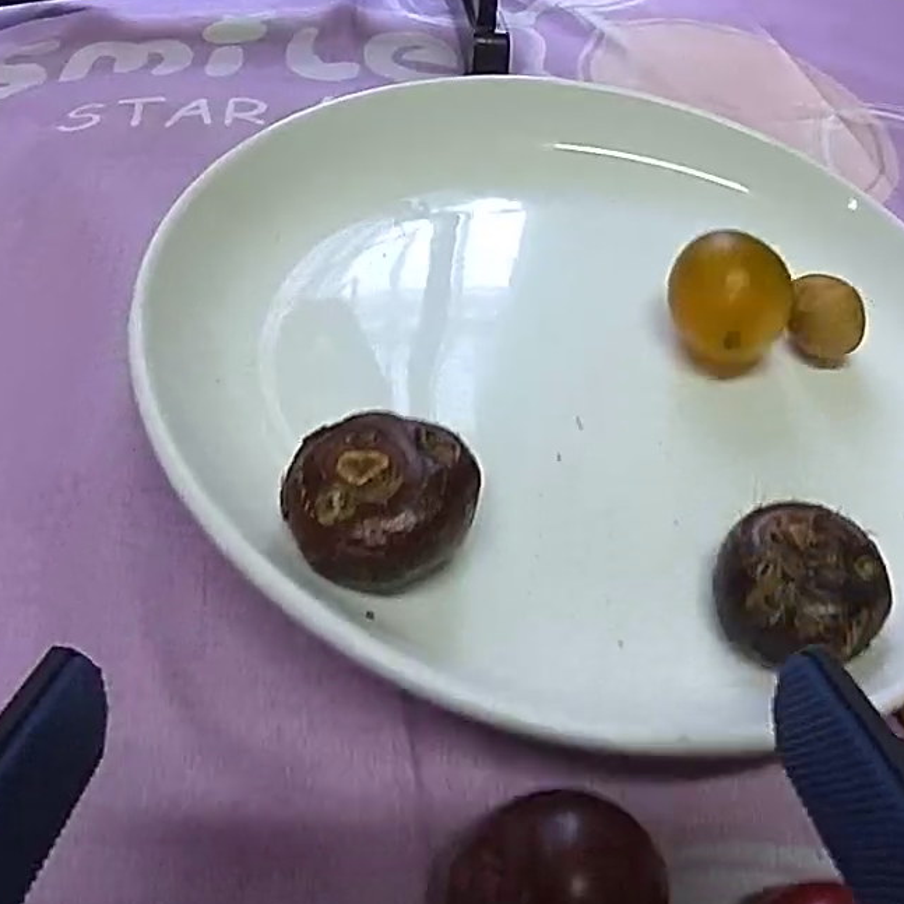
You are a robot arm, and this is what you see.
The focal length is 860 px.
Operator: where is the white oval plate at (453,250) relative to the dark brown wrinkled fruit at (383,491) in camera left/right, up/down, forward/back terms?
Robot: right 16 mm / up 70 mm / forward 97 mm
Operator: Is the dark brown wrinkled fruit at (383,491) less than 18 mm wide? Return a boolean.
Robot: false
